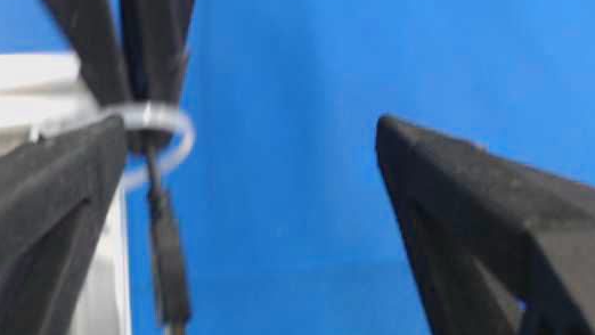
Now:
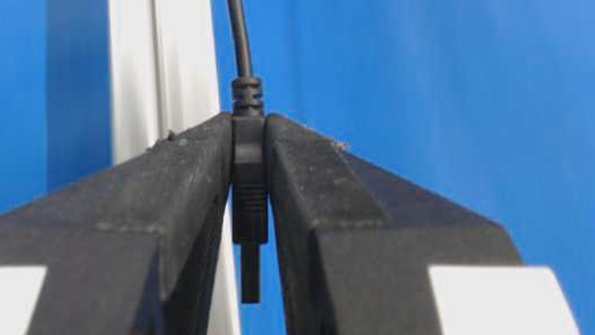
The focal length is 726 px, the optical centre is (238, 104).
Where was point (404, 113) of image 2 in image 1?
out of view
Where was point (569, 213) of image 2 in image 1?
out of view
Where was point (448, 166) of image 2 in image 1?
out of view
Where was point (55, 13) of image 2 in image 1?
out of view
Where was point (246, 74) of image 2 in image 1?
moved
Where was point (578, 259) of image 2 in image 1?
out of view
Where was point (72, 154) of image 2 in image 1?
out of view
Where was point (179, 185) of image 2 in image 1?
on the gripper
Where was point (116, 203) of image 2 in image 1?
on the gripper
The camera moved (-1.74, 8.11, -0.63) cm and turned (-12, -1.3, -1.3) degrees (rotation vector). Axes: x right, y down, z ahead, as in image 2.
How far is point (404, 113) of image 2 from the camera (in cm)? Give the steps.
Same point in image 1: out of view, so can't triangulate
Depth by eye ≈ 22.9 cm
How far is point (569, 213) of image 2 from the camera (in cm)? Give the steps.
Same point in image 1: out of view, so can't triangulate
Depth by eye ≈ 22.0 cm
